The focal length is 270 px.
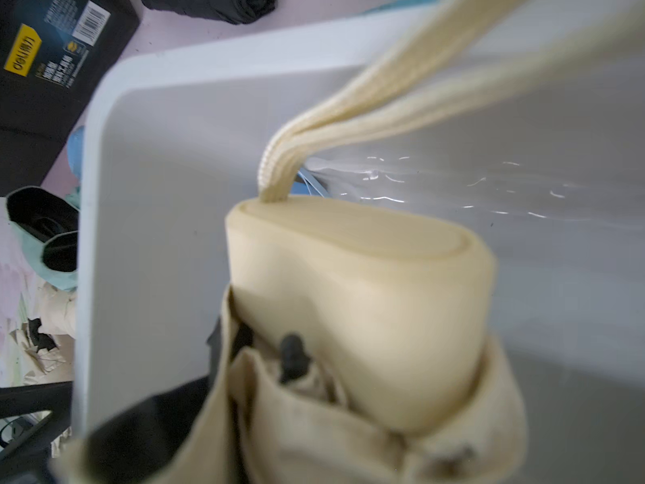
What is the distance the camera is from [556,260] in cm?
16.9

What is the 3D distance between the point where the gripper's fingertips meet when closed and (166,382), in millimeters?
114

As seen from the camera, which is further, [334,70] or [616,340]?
[616,340]

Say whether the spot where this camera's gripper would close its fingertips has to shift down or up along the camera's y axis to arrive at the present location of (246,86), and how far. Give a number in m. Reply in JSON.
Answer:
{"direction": "up", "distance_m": 0.099}

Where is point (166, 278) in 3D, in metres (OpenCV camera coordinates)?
(-0.090, 0.020, 0.154)

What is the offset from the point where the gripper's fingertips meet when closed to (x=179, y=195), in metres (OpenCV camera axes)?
(-0.080, -0.074, 0.056)

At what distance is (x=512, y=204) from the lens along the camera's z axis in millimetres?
176

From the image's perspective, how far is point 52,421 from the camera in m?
0.147

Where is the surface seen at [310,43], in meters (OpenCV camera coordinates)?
(-0.003, -0.050, 0.072)

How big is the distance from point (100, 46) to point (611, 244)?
48.4 centimetres

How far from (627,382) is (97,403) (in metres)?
0.282

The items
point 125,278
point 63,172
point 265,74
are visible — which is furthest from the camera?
point 63,172

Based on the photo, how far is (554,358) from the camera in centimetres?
17.2

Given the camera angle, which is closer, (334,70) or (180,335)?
(334,70)

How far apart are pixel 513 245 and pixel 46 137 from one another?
53.0 cm

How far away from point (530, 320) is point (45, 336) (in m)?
0.536

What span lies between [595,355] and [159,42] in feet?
1.491

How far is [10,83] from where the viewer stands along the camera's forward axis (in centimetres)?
27.5

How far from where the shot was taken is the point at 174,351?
162 millimetres

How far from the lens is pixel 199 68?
0.091 meters

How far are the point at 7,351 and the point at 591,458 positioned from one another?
78.5 centimetres

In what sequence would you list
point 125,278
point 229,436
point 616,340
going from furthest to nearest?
point 616,340 → point 125,278 → point 229,436

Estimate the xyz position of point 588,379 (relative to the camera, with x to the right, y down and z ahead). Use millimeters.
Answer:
(158, 76, 166)

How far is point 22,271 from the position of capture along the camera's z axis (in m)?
0.440

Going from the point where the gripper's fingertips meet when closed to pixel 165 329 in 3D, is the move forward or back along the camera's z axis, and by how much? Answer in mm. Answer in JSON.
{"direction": "forward", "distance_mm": 60}

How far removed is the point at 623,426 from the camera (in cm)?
16.2

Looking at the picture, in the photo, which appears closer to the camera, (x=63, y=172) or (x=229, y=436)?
(x=229, y=436)
